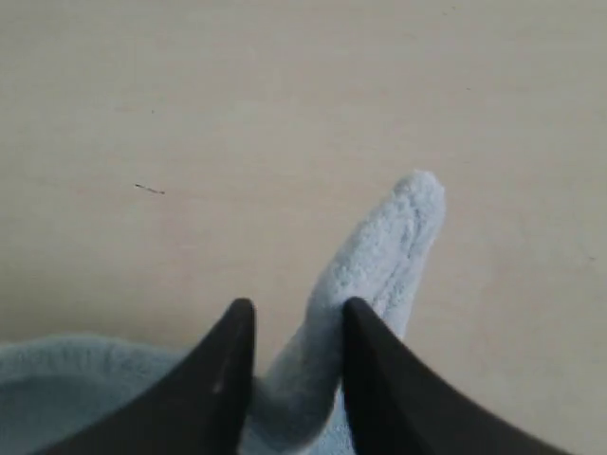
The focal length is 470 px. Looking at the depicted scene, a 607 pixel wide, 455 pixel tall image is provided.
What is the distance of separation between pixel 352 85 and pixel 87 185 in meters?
0.204

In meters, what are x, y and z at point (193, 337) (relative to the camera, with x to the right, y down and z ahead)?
(-0.067, 0.081, 0.292)

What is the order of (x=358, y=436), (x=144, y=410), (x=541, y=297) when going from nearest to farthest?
1. (x=144, y=410)
2. (x=358, y=436)
3. (x=541, y=297)

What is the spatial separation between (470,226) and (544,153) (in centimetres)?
7.5

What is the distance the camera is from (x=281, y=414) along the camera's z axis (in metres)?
0.115

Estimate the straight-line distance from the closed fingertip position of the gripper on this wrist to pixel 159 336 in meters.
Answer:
0.200

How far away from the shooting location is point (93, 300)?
0.304m

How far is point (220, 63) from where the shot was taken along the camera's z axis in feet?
1.193

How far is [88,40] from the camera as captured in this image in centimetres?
37.9

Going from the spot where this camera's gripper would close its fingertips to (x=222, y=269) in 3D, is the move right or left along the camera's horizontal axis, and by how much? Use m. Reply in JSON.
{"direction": "left", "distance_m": 0.051}

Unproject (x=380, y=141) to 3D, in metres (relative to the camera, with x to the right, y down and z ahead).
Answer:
(0.056, -0.047, 0.331)

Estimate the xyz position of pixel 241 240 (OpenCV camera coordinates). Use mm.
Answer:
(-40, 21, 311)

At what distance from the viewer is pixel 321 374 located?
4.63 inches

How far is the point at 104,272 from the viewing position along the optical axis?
310 mm

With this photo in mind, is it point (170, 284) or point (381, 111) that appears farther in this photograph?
point (381, 111)

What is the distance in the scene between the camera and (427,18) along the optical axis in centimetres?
36.5

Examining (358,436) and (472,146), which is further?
(472,146)

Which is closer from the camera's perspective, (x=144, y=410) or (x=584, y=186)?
(x=144, y=410)

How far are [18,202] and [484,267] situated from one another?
12.56 inches

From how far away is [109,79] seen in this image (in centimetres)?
36.5

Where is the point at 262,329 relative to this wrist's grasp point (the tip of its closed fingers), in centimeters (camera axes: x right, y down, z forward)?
(-2.4, 4.4, 17.1)

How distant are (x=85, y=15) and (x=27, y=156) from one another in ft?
0.429

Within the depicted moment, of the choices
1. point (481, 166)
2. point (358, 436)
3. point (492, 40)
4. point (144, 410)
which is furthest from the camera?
point (492, 40)

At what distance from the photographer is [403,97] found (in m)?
0.342

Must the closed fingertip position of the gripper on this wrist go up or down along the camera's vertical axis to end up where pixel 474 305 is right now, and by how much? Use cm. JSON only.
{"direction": "down", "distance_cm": 2.8}

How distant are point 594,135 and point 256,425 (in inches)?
12.24

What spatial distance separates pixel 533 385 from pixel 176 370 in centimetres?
25.4
